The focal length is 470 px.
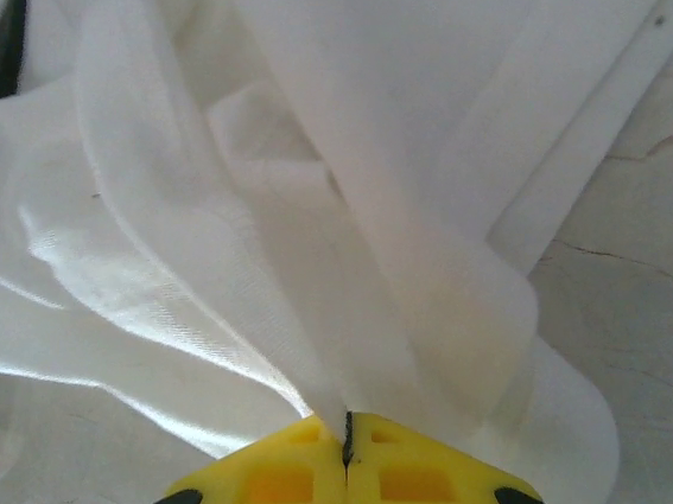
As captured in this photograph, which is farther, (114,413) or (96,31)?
(114,413)

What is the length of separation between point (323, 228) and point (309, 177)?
13 millimetres

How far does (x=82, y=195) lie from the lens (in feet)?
0.46

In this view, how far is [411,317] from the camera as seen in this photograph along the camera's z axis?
4.48 inches

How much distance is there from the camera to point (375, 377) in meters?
0.11

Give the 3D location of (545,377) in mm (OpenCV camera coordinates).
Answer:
(49, 30, 108)

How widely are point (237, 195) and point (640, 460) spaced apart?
0.374ft

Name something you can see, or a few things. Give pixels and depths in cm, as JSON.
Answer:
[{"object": "t-shirt", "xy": [261, 215], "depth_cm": 11.7}]

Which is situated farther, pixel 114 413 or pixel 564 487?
pixel 114 413

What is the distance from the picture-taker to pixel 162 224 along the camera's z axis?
120 mm

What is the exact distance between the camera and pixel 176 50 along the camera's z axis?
126 mm

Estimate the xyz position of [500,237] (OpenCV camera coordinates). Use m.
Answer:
(0.038, -0.003, 0.108)

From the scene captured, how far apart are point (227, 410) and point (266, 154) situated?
0.08 meters

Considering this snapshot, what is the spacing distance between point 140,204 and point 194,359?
55mm

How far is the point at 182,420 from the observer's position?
0.489ft

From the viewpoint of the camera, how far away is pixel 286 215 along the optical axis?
0.12 meters

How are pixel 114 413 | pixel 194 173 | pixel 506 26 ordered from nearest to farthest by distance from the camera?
pixel 506 26 < pixel 194 173 < pixel 114 413

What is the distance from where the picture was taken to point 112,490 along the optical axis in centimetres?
19.7
